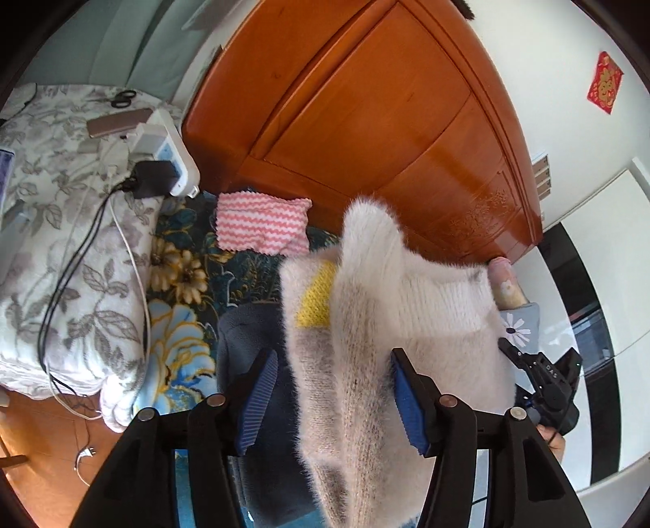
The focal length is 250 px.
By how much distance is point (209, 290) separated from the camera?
35.7cm

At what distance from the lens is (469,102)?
1.220ft

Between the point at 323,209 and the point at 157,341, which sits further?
the point at 323,209

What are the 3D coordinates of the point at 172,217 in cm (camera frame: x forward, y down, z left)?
(35.9, -11.5, 27.0)

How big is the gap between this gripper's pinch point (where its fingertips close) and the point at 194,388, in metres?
0.256

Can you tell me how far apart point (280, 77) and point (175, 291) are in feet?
1.218

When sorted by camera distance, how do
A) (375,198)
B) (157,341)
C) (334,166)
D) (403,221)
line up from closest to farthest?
(157,341) < (334,166) < (375,198) < (403,221)

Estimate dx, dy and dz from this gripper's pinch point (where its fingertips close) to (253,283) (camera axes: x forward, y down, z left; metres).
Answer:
(0.285, -0.036, 0.129)

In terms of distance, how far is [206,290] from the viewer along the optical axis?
13.90 inches

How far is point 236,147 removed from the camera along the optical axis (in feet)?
1.235

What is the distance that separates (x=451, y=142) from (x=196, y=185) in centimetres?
53.0

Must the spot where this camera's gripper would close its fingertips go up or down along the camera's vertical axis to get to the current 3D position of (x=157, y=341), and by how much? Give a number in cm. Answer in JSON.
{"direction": "down", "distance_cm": 4.2}

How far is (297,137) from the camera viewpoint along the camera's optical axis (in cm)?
38.7

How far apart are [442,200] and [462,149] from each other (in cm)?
17.4

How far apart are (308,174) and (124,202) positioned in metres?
0.352

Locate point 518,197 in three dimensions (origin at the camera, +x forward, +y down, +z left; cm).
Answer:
(71.6, -34.0, -73.8)

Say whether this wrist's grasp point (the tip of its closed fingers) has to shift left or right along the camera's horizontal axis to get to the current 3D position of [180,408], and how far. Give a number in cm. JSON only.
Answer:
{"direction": "left", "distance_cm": 19.3}

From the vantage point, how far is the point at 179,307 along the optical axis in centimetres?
31.5

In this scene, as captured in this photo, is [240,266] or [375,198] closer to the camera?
[240,266]

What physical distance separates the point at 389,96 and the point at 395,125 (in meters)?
0.065

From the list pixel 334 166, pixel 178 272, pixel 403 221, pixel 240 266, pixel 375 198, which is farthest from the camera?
pixel 403 221

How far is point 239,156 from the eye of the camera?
1.298 feet

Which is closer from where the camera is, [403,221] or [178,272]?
[178,272]

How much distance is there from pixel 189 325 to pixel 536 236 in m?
1.686

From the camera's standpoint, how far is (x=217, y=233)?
1.328ft

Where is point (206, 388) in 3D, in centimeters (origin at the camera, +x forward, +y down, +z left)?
(29.0, 14.2, 16.7)

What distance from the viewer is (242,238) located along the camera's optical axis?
428 millimetres
